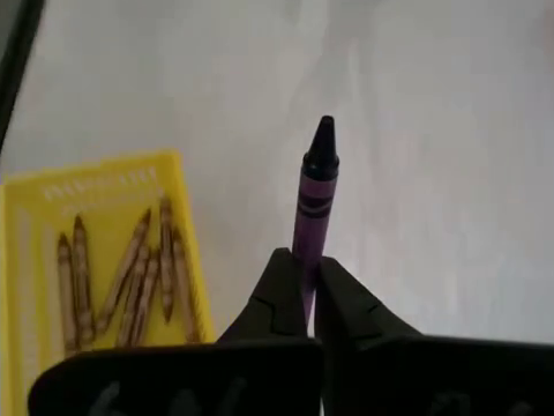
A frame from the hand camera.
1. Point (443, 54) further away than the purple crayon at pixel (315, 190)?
Yes
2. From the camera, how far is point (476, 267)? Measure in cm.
29.9 cm
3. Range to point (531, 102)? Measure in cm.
36.9 cm
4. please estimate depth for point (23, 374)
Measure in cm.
18.8 cm
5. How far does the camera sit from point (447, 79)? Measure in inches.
14.5 in
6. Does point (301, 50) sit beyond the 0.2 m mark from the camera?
Yes
